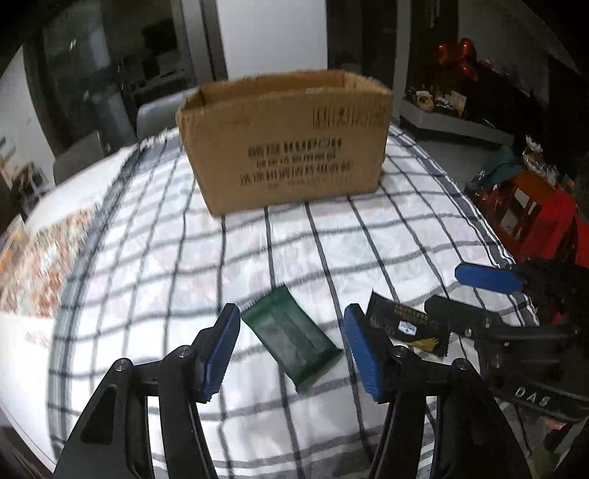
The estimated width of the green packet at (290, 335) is 1.8 inches.
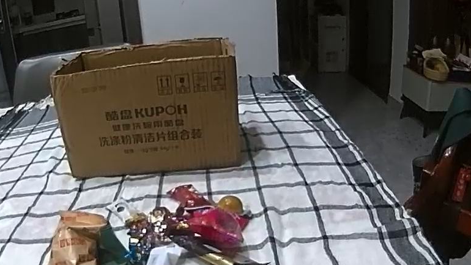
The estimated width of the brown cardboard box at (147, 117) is 9.0 inches.
